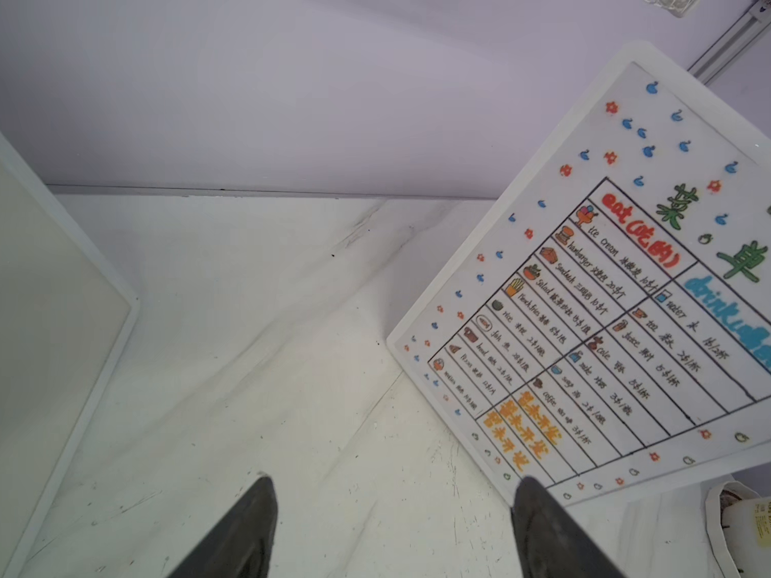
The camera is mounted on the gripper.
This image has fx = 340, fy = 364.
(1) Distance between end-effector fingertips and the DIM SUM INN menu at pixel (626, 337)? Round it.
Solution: 0.21 meters.
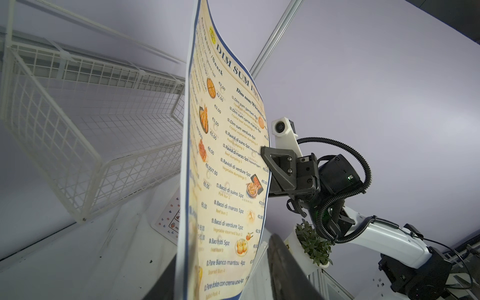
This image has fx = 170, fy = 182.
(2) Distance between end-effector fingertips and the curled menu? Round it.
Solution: 0.10 meters.
